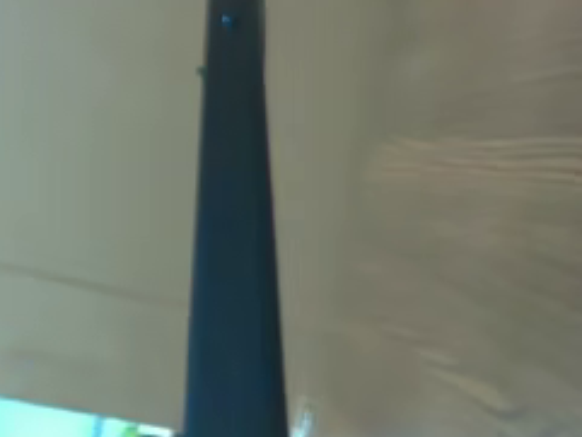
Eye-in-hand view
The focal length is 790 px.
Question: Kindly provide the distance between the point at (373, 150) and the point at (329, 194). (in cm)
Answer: 7.3

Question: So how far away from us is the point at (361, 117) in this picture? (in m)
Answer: 0.912

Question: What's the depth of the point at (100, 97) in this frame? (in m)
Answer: 0.861

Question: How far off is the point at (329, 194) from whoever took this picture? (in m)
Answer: 0.916

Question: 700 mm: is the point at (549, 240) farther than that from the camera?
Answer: No

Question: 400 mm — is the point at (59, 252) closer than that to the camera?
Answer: No

